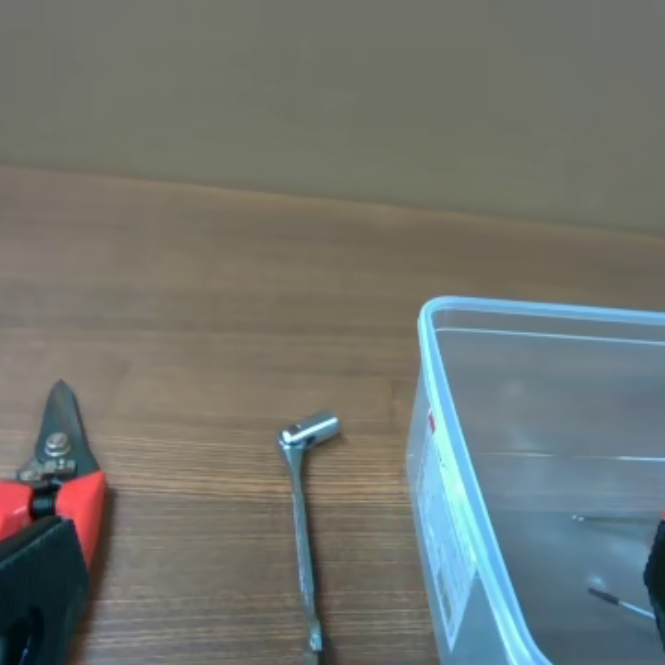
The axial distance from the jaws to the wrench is 0.201 metres.
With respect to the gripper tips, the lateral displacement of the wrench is 0.028 metres left.
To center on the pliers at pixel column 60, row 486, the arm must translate left.
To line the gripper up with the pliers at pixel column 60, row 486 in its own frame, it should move 0.142 metres left and 0.111 metres down.
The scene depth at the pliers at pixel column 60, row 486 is 0.273 metres.
